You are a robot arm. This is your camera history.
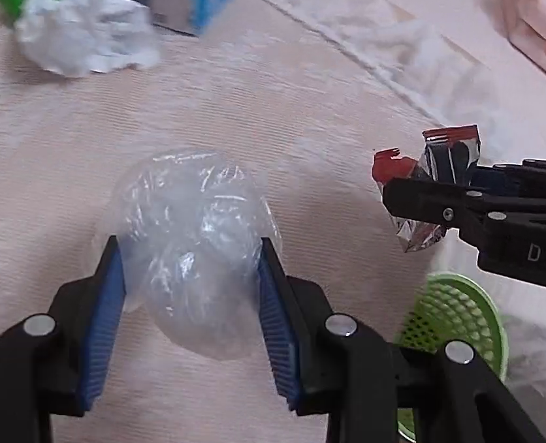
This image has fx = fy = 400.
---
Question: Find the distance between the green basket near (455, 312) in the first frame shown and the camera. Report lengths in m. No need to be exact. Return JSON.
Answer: {"result_m": 0.65}

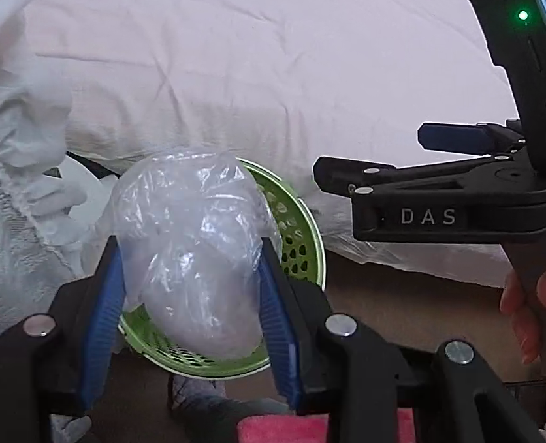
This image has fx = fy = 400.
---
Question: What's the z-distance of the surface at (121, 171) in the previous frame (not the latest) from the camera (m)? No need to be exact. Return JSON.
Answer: {"result_m": 0.22}

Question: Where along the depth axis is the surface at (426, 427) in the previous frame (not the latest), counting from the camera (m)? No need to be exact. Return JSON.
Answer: {"result_m": 0.07}

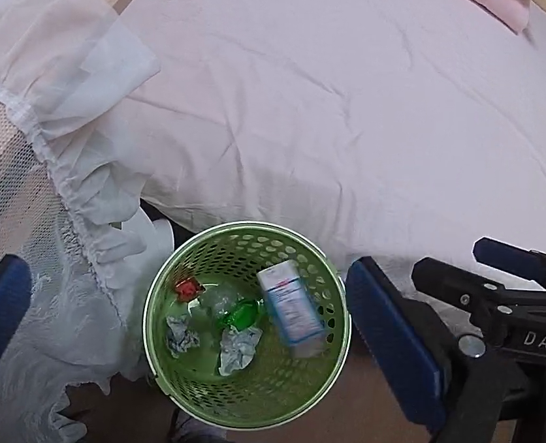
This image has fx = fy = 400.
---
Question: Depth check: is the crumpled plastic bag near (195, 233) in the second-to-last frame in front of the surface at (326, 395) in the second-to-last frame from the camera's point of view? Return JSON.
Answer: {"result": false}

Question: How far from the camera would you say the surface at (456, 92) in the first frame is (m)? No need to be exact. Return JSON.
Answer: {"result_m": 0.31}

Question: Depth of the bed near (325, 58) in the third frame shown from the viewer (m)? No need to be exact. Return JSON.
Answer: {"result_m": 0.68}

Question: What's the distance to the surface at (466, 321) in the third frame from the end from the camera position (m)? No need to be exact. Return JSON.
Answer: {"result_m": 0.64}

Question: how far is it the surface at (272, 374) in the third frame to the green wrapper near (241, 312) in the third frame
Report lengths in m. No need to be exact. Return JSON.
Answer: {"result_m": 0.14}

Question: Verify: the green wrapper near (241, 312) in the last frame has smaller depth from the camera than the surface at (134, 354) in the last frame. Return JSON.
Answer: {"result": false}

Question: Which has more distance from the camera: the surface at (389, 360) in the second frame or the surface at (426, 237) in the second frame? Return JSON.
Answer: {"result": "surface at (426, 237) in the second frame"}

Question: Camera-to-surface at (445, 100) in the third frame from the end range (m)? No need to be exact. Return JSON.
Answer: {"result_m": 0.30}

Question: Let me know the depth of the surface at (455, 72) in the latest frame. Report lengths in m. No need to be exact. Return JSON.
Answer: {"result_m": 0.80}

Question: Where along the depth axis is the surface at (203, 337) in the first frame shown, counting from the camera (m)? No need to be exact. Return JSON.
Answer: {"result_m": 0.13}

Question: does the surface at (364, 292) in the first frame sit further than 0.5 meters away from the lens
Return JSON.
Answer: {"result": false}

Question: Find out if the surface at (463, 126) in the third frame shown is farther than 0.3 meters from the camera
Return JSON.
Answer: {"result": true}

